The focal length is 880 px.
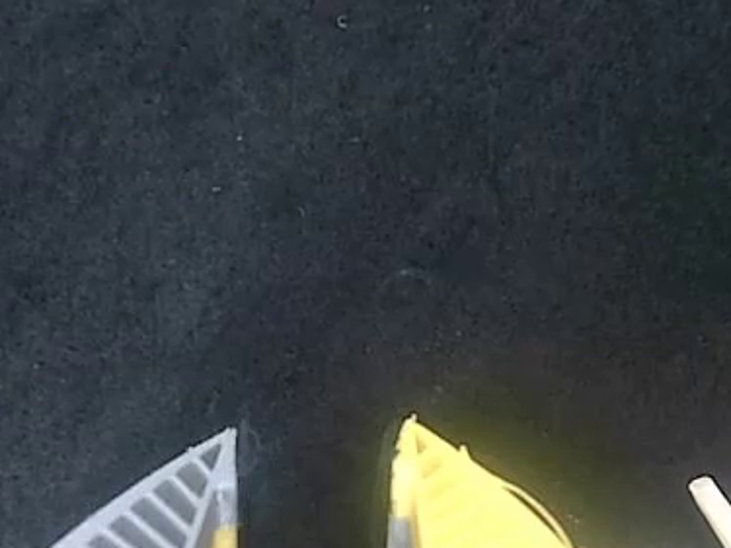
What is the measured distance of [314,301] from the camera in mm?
152

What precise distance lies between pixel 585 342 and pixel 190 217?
7.2 cm

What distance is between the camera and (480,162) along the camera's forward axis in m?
0.16

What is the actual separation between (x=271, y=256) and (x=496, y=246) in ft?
0.13

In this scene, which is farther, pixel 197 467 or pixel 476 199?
pixel 476 199

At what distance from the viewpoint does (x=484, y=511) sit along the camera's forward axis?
11.5cm

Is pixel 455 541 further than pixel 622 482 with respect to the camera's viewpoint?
No

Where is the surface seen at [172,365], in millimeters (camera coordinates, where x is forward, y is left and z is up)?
(149, 33, -16)

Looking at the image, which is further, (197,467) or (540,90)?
(540,90)

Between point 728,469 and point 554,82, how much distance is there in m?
0.07

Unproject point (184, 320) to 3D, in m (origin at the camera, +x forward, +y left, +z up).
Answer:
(0.149, 0.031, -0.008)

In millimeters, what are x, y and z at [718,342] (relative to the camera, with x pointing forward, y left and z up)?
(160, -63, -12)

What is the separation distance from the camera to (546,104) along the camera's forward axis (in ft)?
0.52

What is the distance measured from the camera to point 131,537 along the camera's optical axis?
10.9 cm

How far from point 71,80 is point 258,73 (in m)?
0.03

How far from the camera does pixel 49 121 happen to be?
14.8 centimetres

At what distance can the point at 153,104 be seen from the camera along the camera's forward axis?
150 millimetres

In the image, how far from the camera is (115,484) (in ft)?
0.48

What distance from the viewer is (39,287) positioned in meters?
0.15

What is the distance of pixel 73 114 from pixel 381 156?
0.05 m

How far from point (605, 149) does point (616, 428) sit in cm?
4.9
